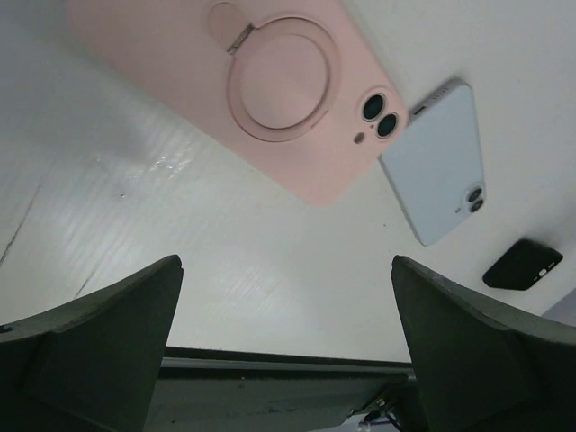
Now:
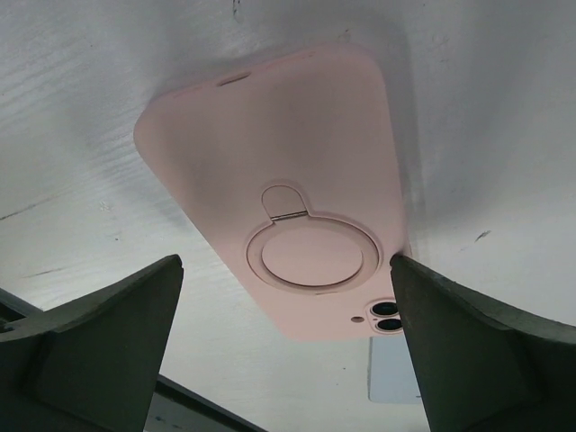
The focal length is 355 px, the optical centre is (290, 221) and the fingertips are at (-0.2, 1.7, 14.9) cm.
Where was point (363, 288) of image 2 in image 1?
[344, 91]
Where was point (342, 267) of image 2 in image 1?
[313, 76]
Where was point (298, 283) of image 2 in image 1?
[291, 125]
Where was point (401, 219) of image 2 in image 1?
out of view
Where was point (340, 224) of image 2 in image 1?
[285, 21]
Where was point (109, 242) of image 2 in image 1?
[116, 204]
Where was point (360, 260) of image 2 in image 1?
[321, 55]
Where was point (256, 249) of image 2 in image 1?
[238, 104]
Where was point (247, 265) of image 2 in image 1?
[241, 131]
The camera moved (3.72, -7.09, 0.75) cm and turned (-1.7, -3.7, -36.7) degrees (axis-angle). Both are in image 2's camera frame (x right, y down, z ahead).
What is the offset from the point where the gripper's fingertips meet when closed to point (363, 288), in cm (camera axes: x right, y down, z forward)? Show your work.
Same point in image 1: (344, 91)
Lens distortion: small
Corrected for the turn = (344, 91) rotated by (1.7, 3.7, 36.7) degrees = (439, 144)
Shift in y = 144 - 288 = -144 px
Pixels from centre = 144 - 221 = -77 px
Depth = (focal length × move down - pixels from centre × move ahead) / shift = (355 × (-7.09) - (-77) × 0.75) / (-144) = (-2516.95 - (-57.75)) / (-144) = -2459.2 / (-144) = 17.1 cm
Right of the camera = (x - centre x) × depth / focal length = (363 - 290) × 17.1 / 355 = 3.5 cm
Down from the camera = (y - centre y) × depth / focal length = (288 - 221) × 17.1 / 355 = 3.2 cm
From the fingertips = (right, down, depth) - fingertips = (3.5, 3.2, 17.1) - (-0.2, 1.7, 14.9) = (3.7, 1.5, 2.2) cm
Between the fingers? no
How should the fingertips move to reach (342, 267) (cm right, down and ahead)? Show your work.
Same point in image 1: (313, 76)
Lens distortion: small
Corrected for the turn = (313, 76) rotated by (1.7, 3.7, 36.7) degrees = (423, 113)
Shift in y = 113 - 267 = -154 px
Pixels from centre = 113 - 221 = -108 px
Depth = (focal length × move down - pixels from centre × move ahead) / shift = (355 × (-7.09) - (-108) × 0.75) / (-154) = (-2516.95 - (-81)) / (-154) = -2435.95 / (-154) = 15.8 cm
Right of the camera = (x - centre x) × depth / focal length = (342 - 290) × 15.8 / 355 = 2.3 cm
Down from the camera = (y - centre y) × depth / focal length = (267 - 221) × 15.8 / 355 = 2.0 cm
From the fingertips = (right, down, depth) - fingertips = (2.3, 2.0, 15.8) - (-0.2, 1.7, 14.9) = (2.5, 0.3, 0.9) cm
Between the fingers? maybe
